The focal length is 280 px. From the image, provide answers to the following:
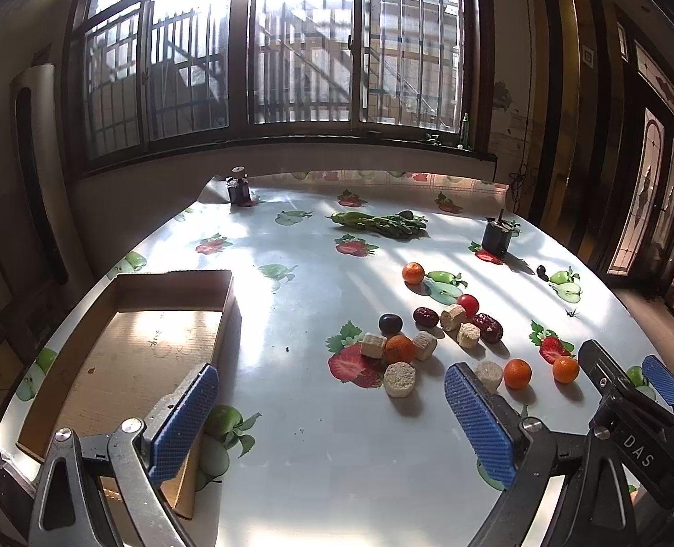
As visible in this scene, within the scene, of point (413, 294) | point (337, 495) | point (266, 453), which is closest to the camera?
point (337, 495)

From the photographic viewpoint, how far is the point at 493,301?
1.240ft

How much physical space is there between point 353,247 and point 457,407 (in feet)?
1.380

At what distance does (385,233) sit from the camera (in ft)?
1.834

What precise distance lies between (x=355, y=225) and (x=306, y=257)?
0.523 ft

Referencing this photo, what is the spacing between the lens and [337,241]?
1.725ft

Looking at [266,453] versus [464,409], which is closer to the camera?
[464,409]

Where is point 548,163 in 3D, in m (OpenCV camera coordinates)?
(1.127, -0.597, 1.111)

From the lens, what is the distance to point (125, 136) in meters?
1.333

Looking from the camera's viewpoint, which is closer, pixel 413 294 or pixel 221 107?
pixel 413 294

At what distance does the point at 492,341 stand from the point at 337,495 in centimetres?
24.7

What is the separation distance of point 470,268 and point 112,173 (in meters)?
1.906

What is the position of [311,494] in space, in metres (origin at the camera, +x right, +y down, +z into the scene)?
(-0.018, 0.166, 0.165)

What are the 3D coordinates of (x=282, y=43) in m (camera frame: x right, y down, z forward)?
(-0.281, -1.223, 1.112)

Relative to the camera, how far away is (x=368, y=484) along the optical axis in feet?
0.570

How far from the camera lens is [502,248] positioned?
493mm

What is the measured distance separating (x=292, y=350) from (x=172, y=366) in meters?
0.136

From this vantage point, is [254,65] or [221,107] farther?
[221,107]

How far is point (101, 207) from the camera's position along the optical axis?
4.442ft

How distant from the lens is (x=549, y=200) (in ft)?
3.784

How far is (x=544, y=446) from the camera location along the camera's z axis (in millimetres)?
50

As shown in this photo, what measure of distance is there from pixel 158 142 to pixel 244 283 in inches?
61.33

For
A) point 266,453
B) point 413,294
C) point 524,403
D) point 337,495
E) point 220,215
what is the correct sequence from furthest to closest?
point 220,215 → point 413,294 → point 524,403 → point 266,453 → point 337,495
